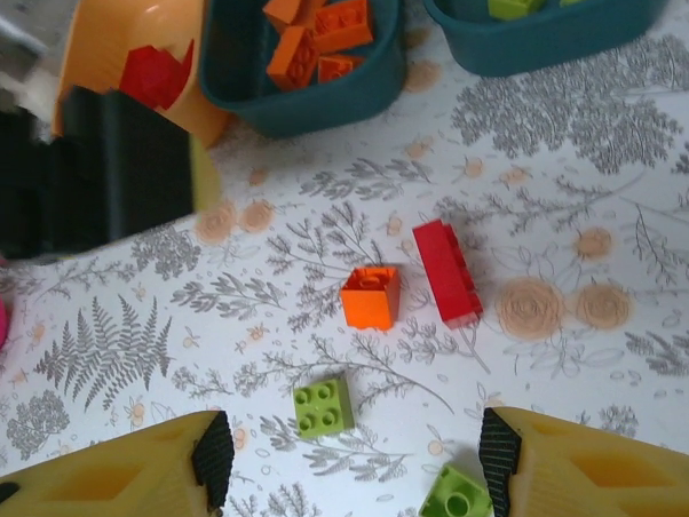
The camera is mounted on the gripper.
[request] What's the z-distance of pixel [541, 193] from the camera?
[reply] Looks like 29.2 cm.
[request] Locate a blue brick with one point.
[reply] I don't see a blue brick.
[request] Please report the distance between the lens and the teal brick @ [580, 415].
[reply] No teal brick in view, so I can't say.
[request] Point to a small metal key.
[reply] I don't see any small metal key in this image.
